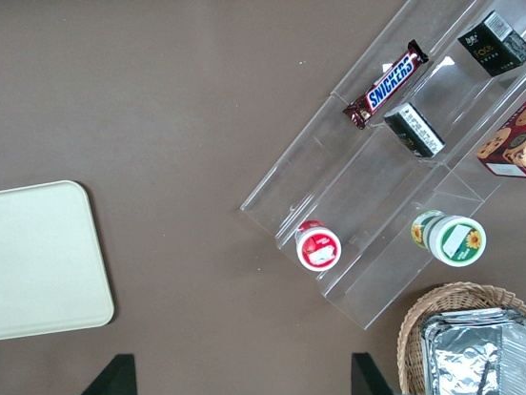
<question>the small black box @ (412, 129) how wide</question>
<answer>Approx. 3.8 cm.</answer>
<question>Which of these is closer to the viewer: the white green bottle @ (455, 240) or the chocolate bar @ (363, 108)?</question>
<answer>The white green bottle.</answer>
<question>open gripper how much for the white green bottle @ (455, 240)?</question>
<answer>Approx. 4.7 cm.</answer>
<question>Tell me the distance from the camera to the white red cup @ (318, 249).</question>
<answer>Approx. 41.5 cm.</answer>
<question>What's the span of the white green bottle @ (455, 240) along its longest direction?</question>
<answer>Approx. 7.8 cm.</answer>
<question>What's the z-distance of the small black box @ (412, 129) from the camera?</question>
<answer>Approx. 42.5 cm.</answer>
